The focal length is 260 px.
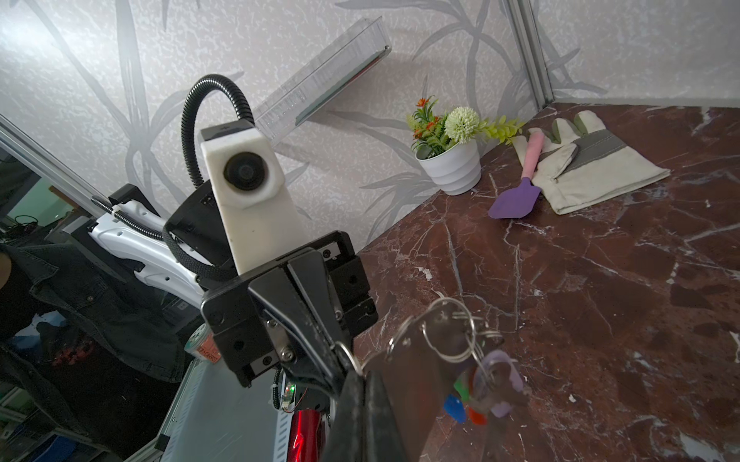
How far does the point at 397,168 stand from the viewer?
0.717m

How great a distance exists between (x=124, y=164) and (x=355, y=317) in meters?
0.724

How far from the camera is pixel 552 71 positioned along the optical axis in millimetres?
630

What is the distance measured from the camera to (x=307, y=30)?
56.0 centimetres

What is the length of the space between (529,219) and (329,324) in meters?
0.446

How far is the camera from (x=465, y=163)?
552mm

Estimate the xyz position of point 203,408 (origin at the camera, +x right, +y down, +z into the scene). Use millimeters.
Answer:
(-391, 409, 648)

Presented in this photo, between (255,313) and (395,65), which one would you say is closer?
(255,313)

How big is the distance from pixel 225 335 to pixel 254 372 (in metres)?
0.035

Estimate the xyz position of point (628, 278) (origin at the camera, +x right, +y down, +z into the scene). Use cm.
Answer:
(31.1, 5.0, 30.2)

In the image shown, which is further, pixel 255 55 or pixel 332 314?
pixel 255 55

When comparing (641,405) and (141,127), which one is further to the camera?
(141,127)

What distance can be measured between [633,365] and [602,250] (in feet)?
0.466

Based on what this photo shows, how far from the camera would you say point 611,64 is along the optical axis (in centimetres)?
50.8

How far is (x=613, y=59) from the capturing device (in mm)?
500

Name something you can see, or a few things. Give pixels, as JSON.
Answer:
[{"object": "keyring", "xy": [416, 375]}]

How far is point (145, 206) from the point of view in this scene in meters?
0.361

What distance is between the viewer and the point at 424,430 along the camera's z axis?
3.92 inches
